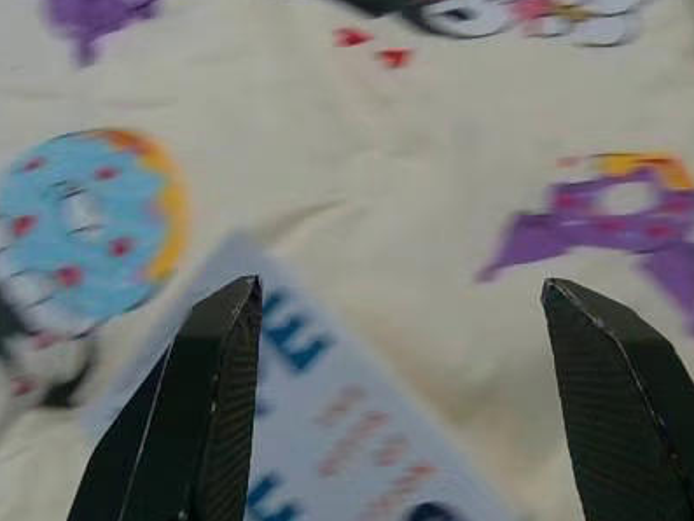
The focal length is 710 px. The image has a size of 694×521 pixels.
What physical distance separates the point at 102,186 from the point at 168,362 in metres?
0.38

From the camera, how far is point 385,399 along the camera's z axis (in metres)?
0.34

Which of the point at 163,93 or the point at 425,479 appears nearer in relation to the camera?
the point at 425,479

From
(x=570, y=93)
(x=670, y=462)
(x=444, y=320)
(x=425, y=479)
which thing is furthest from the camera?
(x=570, y=93)

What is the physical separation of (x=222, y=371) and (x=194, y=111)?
0.41 meters

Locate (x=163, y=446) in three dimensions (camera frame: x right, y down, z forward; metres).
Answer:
(-0.019, 0.019, 0.076)

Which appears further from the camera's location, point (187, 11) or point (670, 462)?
point (187, 11)

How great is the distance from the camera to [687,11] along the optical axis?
1.573ft

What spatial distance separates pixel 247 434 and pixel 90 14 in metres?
0.49

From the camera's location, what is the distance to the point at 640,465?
82 millimetres

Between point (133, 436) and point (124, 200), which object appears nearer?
point (133, 436)

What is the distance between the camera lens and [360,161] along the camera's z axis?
442 millimetres

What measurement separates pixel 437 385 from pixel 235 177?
0.586 feet

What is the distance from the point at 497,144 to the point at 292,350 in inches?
7.40

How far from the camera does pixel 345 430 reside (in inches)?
13.39

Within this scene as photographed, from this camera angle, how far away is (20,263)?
1.335ft

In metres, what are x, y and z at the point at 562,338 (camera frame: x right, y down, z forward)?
(0.033, 0.012, 0.111)

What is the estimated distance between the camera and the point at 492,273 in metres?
0.39

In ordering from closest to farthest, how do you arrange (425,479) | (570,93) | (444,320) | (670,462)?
1. (670,462)
2. (425,479)
3. (444,320)
4. (570,93)

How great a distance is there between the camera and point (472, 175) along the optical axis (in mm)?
429

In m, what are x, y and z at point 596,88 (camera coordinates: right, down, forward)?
(0.161, -0.111, 0.455)

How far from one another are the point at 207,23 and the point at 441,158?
203mm

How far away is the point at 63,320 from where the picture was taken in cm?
39.2
